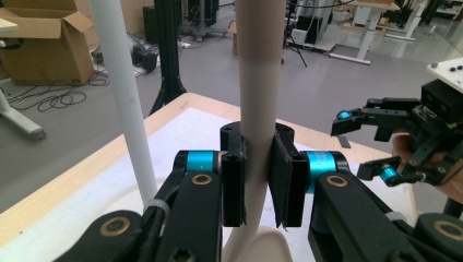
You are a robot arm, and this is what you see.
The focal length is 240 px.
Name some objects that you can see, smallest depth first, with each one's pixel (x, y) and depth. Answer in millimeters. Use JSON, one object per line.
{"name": "white desk", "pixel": [47, 223], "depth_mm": 332}
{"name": "black metal stand", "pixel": [171, 85], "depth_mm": 1323}
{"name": "white desk", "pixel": [34, 130], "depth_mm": 1363}
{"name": "cardboard box", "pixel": [48, 46], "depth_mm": 1733}
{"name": "white desk", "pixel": [370, 36], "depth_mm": 3046}

